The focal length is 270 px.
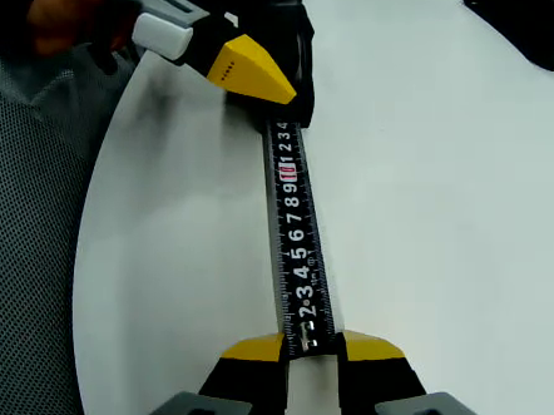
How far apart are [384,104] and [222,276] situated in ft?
0.57

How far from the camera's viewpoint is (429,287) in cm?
12.6

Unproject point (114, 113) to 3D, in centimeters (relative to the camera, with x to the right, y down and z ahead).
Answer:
(-17.3, -9.7, 23.0)

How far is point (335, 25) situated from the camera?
0.837ft

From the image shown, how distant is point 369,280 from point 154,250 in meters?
0.13

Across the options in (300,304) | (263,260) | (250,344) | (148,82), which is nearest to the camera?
(250,344)

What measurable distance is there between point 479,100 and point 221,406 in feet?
0.95

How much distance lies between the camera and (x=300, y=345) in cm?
11.0

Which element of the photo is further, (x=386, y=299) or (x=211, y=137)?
(x=211, y=137)

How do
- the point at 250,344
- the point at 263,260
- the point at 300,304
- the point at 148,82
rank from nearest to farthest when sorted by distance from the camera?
the point at 250,344, the point at 300,304, the point at 263,260, the point at 148,82

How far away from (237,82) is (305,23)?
2.29 inches

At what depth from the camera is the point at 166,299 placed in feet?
0.47

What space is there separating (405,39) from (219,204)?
273mm

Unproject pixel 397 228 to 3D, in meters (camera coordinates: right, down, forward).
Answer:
(0.070, 0.013, 0.144)

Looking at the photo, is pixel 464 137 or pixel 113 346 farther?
pixel 464 137

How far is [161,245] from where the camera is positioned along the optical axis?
0.517 feet

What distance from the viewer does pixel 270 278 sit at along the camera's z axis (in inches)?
5.56

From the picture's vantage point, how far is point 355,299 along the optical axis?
0.428ft

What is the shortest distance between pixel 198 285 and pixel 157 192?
0.246 ft

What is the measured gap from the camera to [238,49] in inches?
4.72

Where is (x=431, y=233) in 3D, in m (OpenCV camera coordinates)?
(0.092, 0.016, 0.139)

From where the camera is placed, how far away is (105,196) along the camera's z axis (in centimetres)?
18.2

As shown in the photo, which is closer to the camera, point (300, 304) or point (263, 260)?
point (300, 304)
